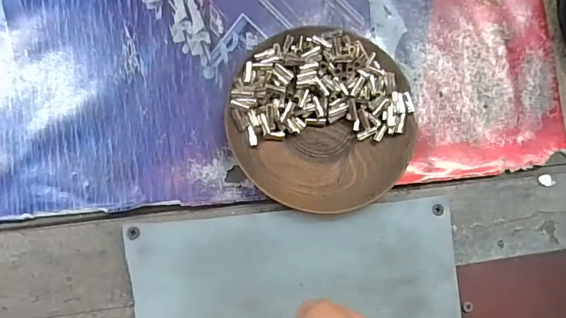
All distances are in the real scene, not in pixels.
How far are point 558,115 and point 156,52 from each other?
10.88 inches

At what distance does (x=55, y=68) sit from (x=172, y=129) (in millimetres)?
80

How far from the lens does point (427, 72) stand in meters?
0.304

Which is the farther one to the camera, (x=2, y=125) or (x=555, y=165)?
(x=555, y=165)

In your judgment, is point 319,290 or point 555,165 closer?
point 319,290

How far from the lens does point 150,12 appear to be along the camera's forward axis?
294 millimetres

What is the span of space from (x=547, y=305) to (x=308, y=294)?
0.527 feet

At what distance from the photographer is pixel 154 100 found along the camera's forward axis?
284 millimetres

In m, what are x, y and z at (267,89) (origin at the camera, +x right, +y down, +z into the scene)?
(-0.009, -0.042, 0.275)

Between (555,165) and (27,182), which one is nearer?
(27,182)

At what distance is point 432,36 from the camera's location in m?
0.309

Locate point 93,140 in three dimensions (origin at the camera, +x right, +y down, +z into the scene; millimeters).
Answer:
(-116, -11, 277)

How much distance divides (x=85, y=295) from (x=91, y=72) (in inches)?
5.39

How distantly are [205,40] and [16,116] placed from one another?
4.86 inches

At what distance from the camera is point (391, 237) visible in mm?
277

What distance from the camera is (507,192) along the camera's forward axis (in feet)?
0.971

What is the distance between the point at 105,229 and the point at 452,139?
0.758ft

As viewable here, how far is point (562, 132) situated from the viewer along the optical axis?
30.4 cm

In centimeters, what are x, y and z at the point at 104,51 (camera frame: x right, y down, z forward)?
(-11.2, -6.7, 28.7)

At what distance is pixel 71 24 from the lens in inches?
11.32

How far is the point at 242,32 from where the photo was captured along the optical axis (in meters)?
0.297
